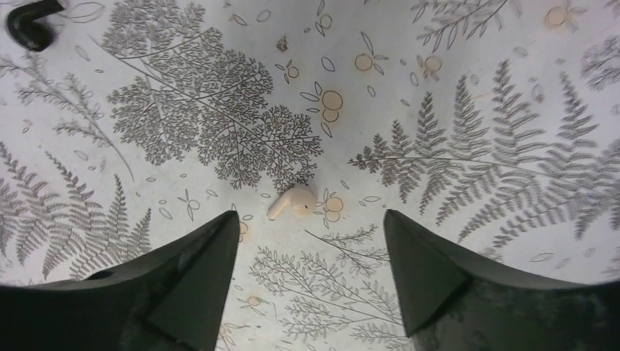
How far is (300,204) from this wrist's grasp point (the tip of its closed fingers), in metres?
0.030

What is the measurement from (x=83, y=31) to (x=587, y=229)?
0.296m

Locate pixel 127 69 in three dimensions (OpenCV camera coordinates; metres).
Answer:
(-0.099, -0.059, 0.167)

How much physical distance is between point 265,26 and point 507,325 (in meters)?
0.153

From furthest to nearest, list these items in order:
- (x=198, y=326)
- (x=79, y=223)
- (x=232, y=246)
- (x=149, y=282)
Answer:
(x=79, y=223) → (x=232, y=246) → (x=198, y=326) → (x=149, y=282)

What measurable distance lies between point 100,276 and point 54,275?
0.209m

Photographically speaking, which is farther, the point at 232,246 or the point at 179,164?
the point at 179,164

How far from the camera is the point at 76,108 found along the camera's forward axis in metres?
0.178

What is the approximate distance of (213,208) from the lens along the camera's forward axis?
19.5 cm

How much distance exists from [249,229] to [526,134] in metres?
0.164

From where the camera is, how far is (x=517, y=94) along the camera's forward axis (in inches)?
6.15

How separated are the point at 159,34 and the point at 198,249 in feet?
0.398

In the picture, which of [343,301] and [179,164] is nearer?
[179,164]

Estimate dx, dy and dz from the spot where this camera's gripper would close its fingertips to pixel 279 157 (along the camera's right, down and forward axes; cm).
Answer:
(-1.8, -3.0, 3.0)

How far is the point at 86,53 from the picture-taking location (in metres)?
0.166

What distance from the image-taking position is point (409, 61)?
0.155 m

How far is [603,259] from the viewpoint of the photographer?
18.5 cm

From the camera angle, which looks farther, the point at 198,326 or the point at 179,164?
the point at 179,164

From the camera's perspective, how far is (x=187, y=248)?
95mm

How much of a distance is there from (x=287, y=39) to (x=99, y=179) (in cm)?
14.3

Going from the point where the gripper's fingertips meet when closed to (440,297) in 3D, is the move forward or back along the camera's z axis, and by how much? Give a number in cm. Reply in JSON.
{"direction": "back", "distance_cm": 6.3}

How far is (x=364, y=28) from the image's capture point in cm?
15.1

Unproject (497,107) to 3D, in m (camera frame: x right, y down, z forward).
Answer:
(0.094, -0.036, 0.159)

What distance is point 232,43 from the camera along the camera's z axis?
0.159m

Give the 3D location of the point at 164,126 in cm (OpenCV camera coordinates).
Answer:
(-8.4, -2.9, 17.8)

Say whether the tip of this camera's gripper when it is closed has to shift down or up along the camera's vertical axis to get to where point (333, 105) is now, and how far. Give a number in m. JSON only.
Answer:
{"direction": "up", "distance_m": 0.057}

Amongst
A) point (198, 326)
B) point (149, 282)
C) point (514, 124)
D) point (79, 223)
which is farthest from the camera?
point (79, 223)
